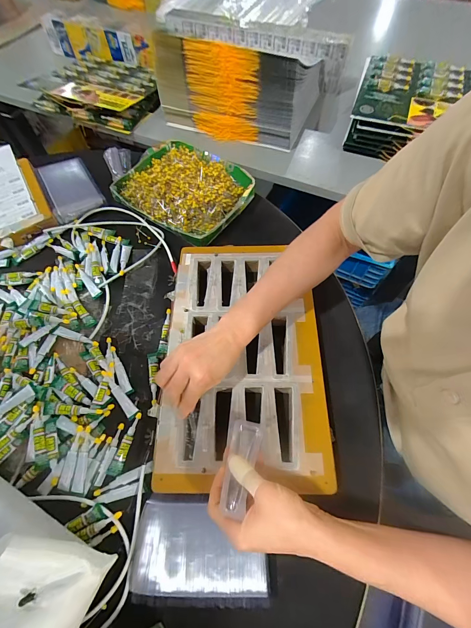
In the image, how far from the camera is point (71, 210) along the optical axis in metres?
0.62

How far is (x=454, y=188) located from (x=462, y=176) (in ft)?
0.03

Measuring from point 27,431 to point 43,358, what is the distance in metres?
0.11

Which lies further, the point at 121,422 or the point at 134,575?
the point at 121,422

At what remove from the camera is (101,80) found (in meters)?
0.81

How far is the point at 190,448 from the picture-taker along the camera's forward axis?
0.38 m

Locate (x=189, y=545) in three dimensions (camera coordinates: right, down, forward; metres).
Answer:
(-0.054, 0.273, 0.345)

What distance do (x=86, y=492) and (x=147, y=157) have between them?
0.64m

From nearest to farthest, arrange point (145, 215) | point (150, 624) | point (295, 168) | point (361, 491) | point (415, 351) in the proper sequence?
1. point (415, 351)
2. point (150, 624)
3. point (361, 491)
4. point (145, 215)
5. point (295, 168)

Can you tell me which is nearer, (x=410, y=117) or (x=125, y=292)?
(x=125, y=292)

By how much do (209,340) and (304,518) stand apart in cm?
21.0

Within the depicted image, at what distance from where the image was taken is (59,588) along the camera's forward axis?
0.28 meters

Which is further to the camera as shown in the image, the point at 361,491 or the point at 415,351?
the point at 361,491

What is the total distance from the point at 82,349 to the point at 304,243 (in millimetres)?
384

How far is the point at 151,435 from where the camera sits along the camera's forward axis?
399 millimetres

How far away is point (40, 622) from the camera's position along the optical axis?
0.888ft

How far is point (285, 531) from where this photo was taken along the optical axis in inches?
10.58

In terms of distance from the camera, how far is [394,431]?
419 mm

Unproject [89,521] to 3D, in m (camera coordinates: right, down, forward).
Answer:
(-0.182, 0.258, 0.365)

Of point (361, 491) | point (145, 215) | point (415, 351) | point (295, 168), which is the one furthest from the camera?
point (295, 168)

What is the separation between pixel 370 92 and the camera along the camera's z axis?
0.68 m

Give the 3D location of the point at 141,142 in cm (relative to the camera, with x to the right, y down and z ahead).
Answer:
(-24.9, -45.1, 77.3)

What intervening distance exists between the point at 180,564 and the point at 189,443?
0.13 meters
